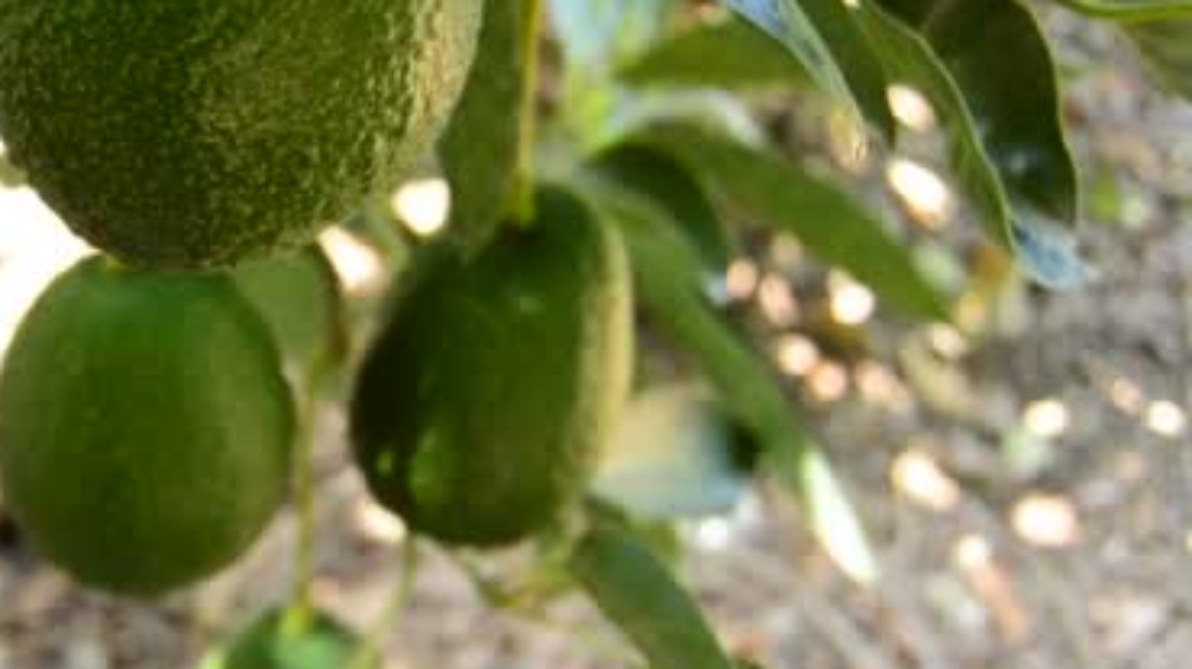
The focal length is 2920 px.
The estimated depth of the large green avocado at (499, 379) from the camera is 69.0 cm.
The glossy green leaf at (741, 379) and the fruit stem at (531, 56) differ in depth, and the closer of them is the fruit stem.
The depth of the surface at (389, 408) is 70.5 cm.
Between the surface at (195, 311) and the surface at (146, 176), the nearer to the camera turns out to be the surface at (146, 176).
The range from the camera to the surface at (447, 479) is 69.4 cm.
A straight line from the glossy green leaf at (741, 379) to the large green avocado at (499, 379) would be 18.6 cm long.
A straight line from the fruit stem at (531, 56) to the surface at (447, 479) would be 10.5 cm long.
